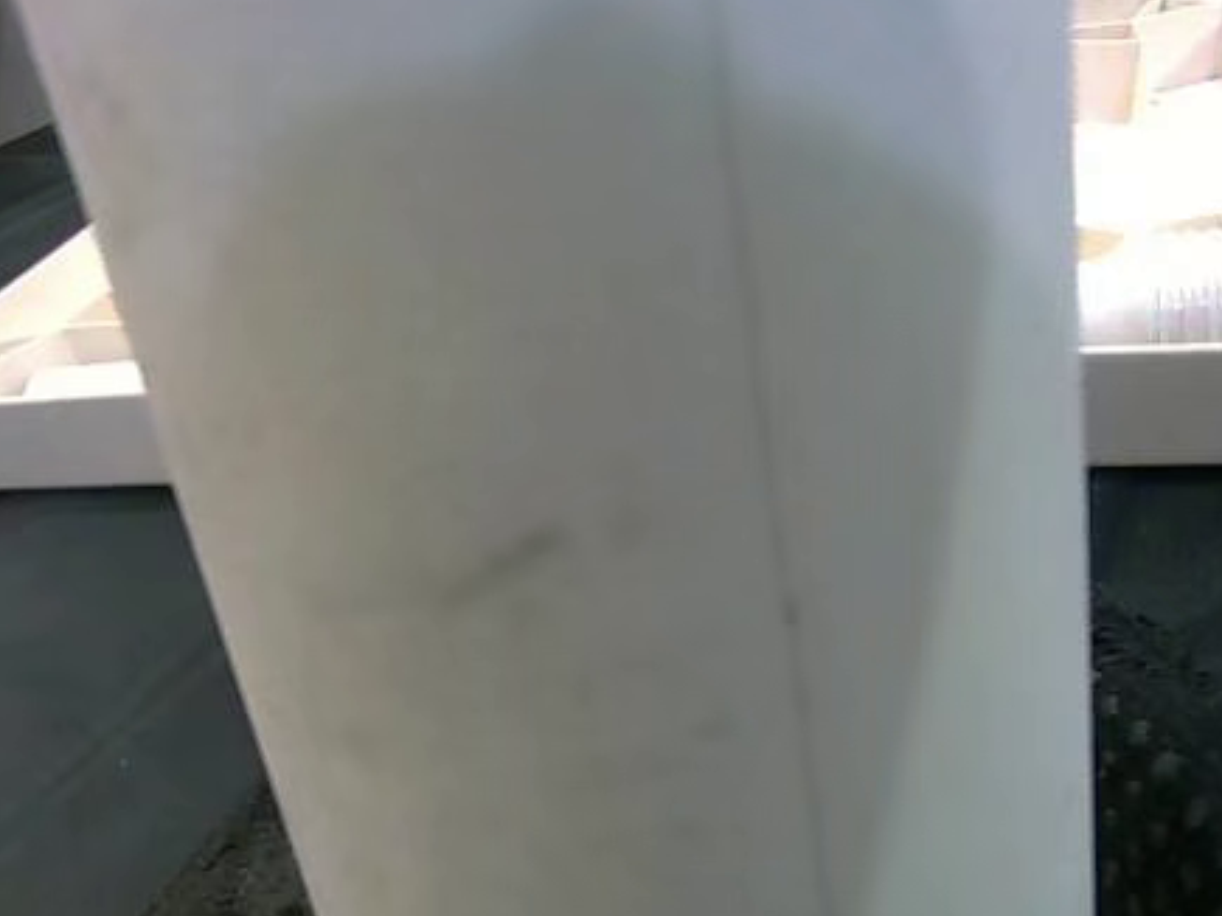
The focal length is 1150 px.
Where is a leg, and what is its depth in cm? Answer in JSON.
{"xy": [594, 608], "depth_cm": 5.5}
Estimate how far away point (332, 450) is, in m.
0.055
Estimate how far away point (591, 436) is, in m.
0.053
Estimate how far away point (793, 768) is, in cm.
5.4
